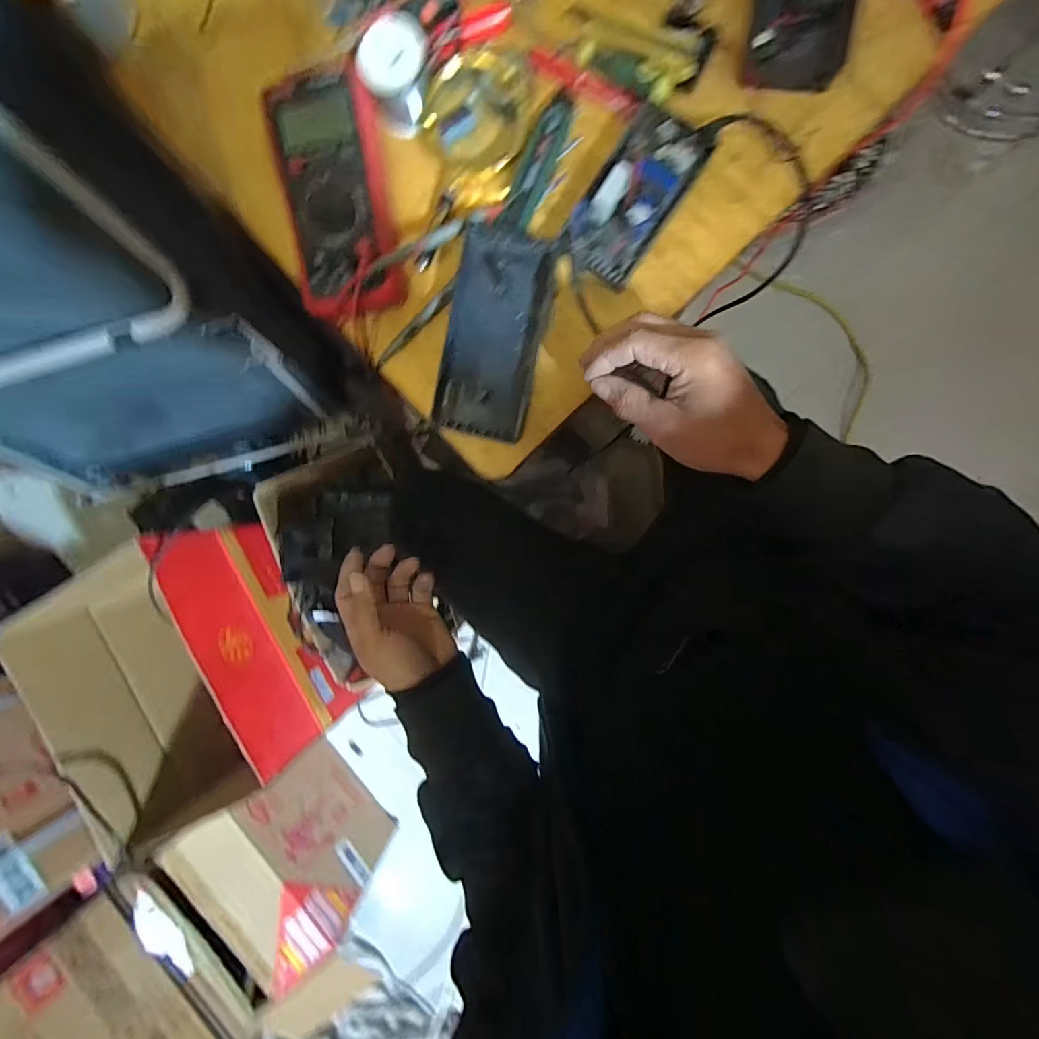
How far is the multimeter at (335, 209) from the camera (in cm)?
40.5
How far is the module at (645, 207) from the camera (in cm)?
38.3
